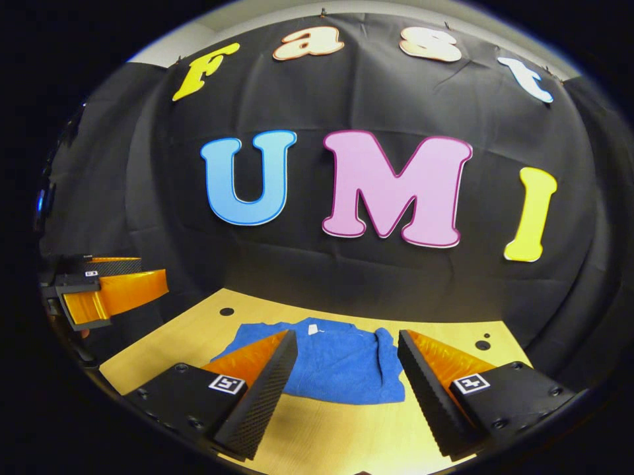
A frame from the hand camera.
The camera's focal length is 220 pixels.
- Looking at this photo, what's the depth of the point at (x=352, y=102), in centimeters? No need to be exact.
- 42 cm
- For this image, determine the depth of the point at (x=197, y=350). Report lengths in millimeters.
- 431 mm
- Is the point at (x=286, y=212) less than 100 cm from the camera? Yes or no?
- Yes
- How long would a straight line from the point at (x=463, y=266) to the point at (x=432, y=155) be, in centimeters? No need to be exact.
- 34 cm
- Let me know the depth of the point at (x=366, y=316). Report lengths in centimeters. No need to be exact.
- 65 cm
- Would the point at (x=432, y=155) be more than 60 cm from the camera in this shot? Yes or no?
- No
